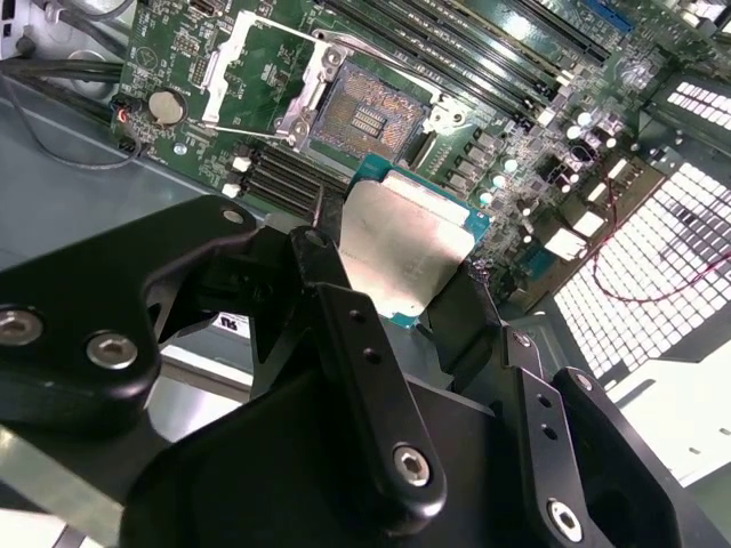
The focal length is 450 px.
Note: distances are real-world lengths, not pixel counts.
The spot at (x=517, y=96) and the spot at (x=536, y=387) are 0.221 meters apart.
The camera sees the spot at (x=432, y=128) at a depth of 0.279 meters.
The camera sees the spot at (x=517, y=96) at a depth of 0.267 meters.
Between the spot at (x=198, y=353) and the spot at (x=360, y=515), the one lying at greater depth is the spot at (x=198, y=353).
